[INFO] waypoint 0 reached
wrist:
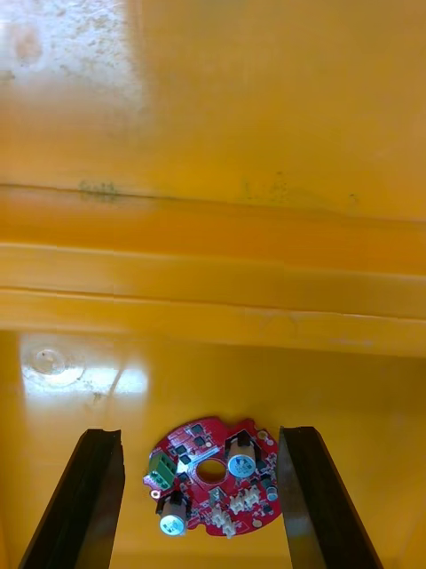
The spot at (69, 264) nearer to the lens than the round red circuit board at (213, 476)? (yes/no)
yes

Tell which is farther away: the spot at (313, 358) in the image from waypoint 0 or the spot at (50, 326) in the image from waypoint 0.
spot at (313, 358) in the image from waypoint 0

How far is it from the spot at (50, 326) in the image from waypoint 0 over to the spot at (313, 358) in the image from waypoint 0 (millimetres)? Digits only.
141

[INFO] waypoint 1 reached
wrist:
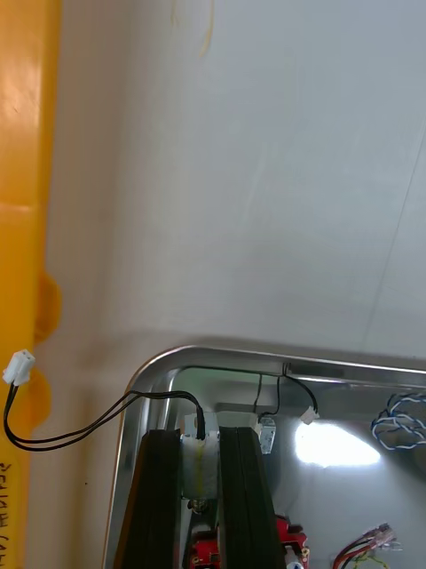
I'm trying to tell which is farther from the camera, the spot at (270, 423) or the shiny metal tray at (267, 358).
spot at (270, 423)

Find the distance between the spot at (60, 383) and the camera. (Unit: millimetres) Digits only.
220

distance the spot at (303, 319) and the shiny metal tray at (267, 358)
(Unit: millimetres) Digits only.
46

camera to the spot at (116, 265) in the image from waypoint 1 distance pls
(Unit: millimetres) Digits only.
205

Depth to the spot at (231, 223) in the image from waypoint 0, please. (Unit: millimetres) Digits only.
141

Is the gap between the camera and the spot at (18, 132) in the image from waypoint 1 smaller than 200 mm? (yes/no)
yes

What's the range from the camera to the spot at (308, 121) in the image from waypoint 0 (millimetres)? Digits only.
150

